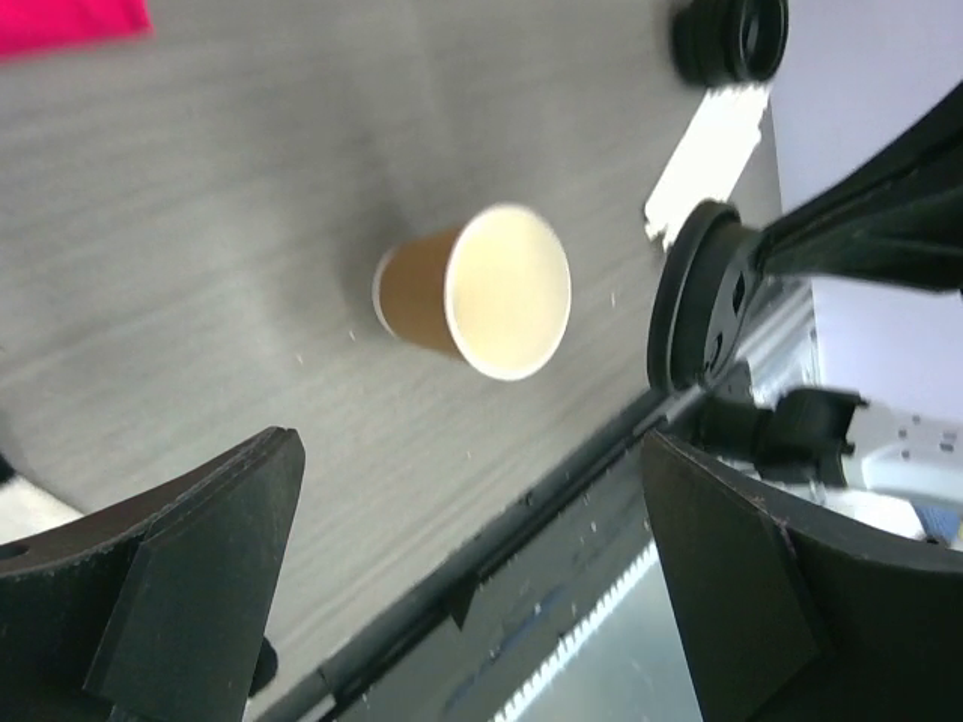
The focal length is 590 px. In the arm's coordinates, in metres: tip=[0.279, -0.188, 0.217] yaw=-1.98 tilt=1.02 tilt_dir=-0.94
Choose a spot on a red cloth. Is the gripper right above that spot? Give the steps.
Red cloth: pixel (51, 26)
Where the gripper would land: (222, 384)
Error right in the picture ≈ -0.069 m
Error up in the picture ≈ 0.148 m
Picture right, in the arm's axes = (cos(yaw), sin(yaw)) = (cos(-1.98), sin(-1.98)) = (-0.398, -0.917)
Picture up, in the arm's axes = (-sin(yaw), cos(yaw)) = (0.917, -0.398)
Move = error right × picture right + error up × picture up = -0.069 × (-0.398, -0.917) + 0.148 × (0.917, -0.398) = (0.163, 0.004) m
New position = tip + move = (0.279, -0.188) + (0.163, 0.004) = (0.442, -0.184) m
Distance to move = √(0.163² + 0.004²) = 0.163 m
Lined up (within 0.02 m)? 0.163 ≥ 0.02, so no
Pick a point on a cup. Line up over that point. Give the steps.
Cup: pixel (476, 292)
Where the gripper would land: (222, 384)
Error right in the picture ≈ 0.093 m
Error up in the picture ≈ 0.046 m
Picture right, in the arm's axes = (cos(yaw), sin(yaw)) = (cos(-1.98), sin(-1.98)) = (-0.398, -0.917)
Picture up, in the arm's axes = (-sin(yaw), cos(yaw)) = (0.917, -0.398)
Move = error right × picture right + error up × picture up = 0.093 × (-0.398, -0.917) + 0.046 × (0.917, -0.398) = (0.005, -0.104) m
New position = tip + move = (0.279, -0.188) + (0.005, -0.104) = (0.284, -0.292) m
Distance to move = √(0.005² + (-0.104)²) = 0.104 m
Already lined up (within 0.02 m)? 0.104 ≥ 0.02, so no
